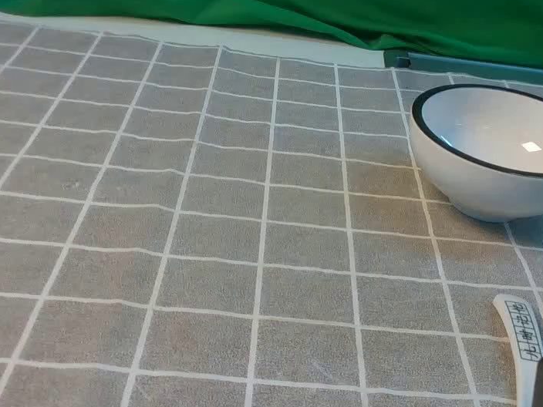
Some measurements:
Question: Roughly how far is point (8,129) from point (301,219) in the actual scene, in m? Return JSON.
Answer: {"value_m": 0.196}

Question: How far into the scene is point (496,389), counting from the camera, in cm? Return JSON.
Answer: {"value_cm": 30.0}

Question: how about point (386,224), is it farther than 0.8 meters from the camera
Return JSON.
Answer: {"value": false}

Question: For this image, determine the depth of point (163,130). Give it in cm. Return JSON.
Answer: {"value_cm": 46.9}

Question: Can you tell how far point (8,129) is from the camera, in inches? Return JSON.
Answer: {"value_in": 17.8}

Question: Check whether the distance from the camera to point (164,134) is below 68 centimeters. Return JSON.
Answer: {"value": true}

